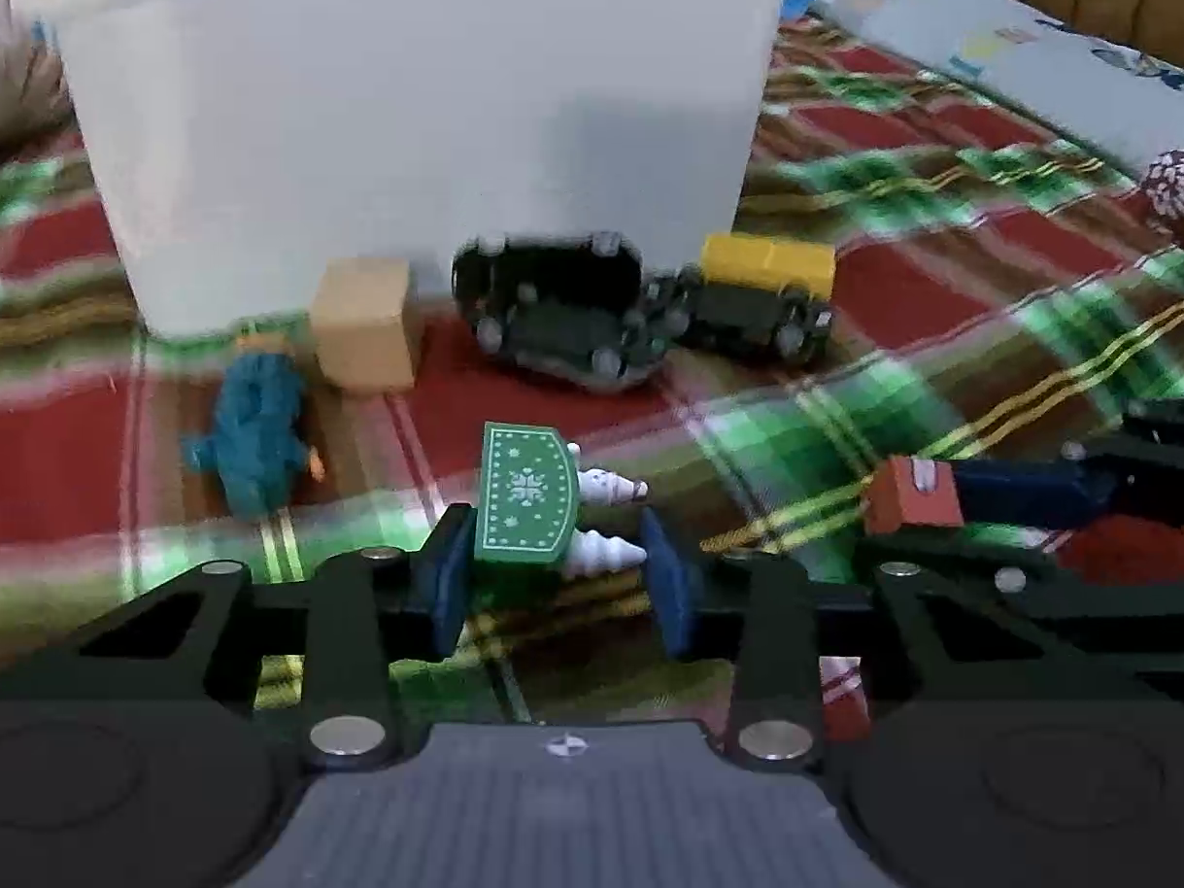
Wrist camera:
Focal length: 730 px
Check whether the width of the black toy car near x=561, y=309 is under 4.6 in. Reply YES or NO. Answer: YES.
